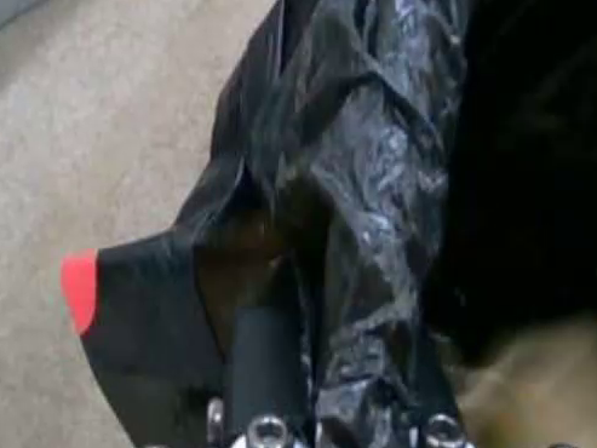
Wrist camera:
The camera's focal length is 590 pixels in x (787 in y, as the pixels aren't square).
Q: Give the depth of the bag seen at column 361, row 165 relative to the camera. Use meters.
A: 0.108
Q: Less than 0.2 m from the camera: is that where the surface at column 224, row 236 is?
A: yes
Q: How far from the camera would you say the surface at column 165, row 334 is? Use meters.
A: 0.156
